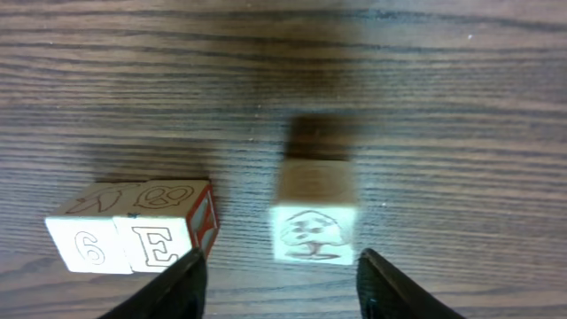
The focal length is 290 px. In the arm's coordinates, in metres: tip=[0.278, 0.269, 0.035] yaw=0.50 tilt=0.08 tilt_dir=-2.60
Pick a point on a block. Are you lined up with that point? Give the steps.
Block: at (314, 211)
Going straight down, the gripper lands at: (283, 240)
Error right in the image ≈ 0.010 m
Error up in the image ≈ 0.013 m
Image right, in the arm's axes = (cos(yaw), sin(yaw)) = (cos(0.50), sin(0.50)) = (0.878, 0.479)
Image up, in the arm's axes = (-sin(yaw), cos(yaw)) = (-0.479, 0.878)
Move = error right × image right + error up × image up = 0.010 × (0.878, 0.479) + 0.013 × (-0.479, 0.878) = (0.003, 0.016) m
Goal = tip + move = (0.278, 0.269) + (0.003, 0.016) = (0.281, 0.285) m
Length of the move = √(0.003² + 0.016²) = 0.016 m
Lined up (within 0.02 m)? 0.016 < 0.02, so yes
